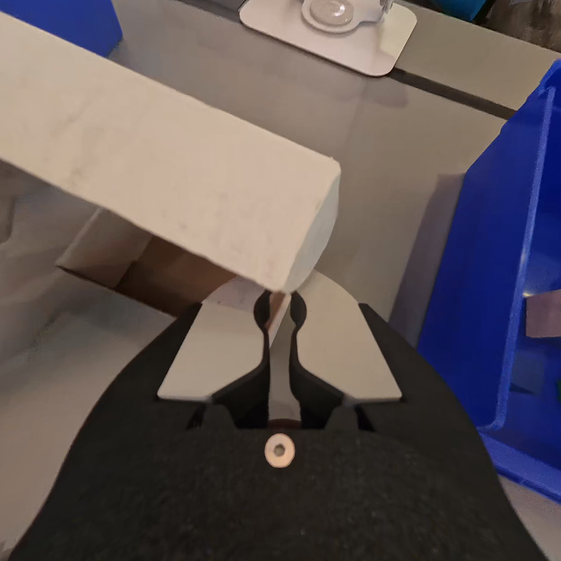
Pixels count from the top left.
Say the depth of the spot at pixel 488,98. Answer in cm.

It's about 32.2 centimeters away.

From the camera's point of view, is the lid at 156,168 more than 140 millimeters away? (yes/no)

no

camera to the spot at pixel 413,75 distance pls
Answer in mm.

329 millimeters from the camera.

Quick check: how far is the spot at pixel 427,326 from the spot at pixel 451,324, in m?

0.038 meters or so.

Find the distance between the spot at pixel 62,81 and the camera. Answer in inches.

It's roughly 3.5 inches from the lens.

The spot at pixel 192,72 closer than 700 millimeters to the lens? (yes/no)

yes

